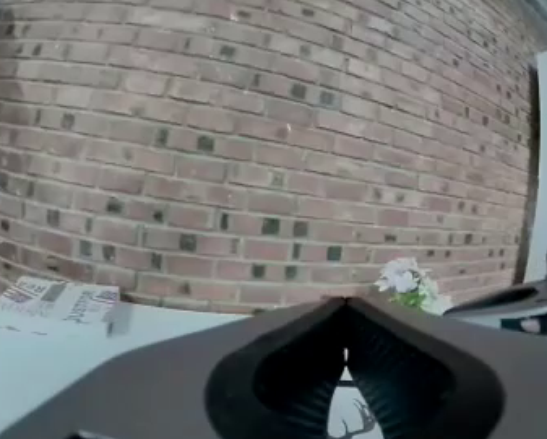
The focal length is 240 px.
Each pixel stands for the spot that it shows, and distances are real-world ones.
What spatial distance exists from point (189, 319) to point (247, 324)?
0.555m

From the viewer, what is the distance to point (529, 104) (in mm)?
664

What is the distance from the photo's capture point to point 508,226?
74.6 cm

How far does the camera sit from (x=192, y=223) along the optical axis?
23.45 inches

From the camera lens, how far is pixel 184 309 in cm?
62.2

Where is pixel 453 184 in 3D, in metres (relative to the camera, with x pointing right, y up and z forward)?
(0.602, 0.102, 0.671)

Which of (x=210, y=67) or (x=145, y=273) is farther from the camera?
(x=145, y=273)

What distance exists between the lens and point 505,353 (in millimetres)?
46

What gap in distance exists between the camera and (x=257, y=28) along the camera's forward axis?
0.527m

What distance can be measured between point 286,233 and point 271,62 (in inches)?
17.25

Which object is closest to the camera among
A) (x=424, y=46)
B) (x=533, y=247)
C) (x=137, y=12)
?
(x=137, y=12)

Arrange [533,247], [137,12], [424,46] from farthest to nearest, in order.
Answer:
[533,247], [424,46], [137,12]

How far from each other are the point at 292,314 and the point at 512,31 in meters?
1.527

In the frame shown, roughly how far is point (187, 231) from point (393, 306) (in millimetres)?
562

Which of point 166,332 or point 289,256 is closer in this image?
point 166,332

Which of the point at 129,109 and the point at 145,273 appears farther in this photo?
the point at 145,273

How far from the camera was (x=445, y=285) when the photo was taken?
735 mm

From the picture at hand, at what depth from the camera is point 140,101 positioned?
534mm

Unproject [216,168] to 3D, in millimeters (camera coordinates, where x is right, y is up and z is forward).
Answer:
(-137, 117, 581)

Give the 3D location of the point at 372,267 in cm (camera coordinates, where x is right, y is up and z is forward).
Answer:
(28.2, -14.8, 67.7)

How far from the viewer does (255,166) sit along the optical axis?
0.591 meters

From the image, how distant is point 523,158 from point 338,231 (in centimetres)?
97.1

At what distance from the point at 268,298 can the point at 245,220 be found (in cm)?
21.3
